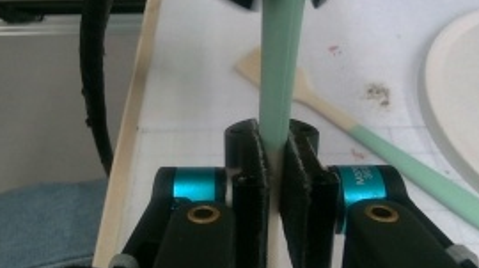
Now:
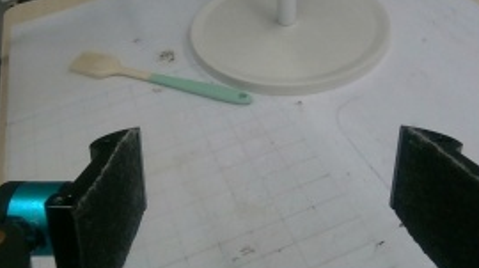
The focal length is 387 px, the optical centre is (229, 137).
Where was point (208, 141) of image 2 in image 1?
out of view
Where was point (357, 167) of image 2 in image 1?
out of view
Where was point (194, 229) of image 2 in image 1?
out of view
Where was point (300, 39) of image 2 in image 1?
out of view
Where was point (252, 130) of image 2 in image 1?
out of view
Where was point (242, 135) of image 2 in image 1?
out of view
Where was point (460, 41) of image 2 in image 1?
out of view
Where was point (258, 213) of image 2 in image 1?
out of view
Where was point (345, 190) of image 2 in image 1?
out of view
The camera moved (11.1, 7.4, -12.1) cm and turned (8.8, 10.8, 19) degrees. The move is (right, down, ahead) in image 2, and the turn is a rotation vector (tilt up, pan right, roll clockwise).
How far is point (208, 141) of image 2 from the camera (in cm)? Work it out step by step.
Same point in image 1: out of view, so can't triangulate
Estimated depth: about 32.4 cm
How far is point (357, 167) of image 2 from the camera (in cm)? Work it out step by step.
Same point in image 1: out of view, so can't triangulate
Estimated depth: about 28.9 cm
